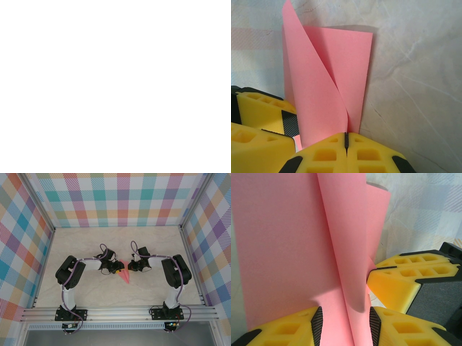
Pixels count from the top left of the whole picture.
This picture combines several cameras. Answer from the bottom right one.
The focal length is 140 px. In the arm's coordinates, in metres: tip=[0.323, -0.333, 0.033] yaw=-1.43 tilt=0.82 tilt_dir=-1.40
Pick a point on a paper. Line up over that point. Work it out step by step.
Paper: at (285, 245)
Spot straight below the gripper: (332, 304)
Gap right in the image ≈ -0.025 m
Gap up in the image ≈ 0.050 m
Image right, in the arm's axes = (cos(yaw), sin(yaw)) = (cos(-1.43), sin(-1.43)) = (0.140, -0.990)
Image up, in the arm's axes = (-sin(yaw), cos(yaw)) = (0.990, 0.140)
Move = gap right × image right + gap up × image up = -0.025 × (0.140, -0.990) + 0.050 × (0.990, 0.140) = (0.046, 0.032) m
Goal = tip + move = (0.323, -0.333) + (0.046, 0.032) = (0.369, -0.301) m
Distance to move = √(0.046² + 0.032²) = 0.056 m
Already lined up (within 0.02 m)? 0.056 ≥ 0.02, so no
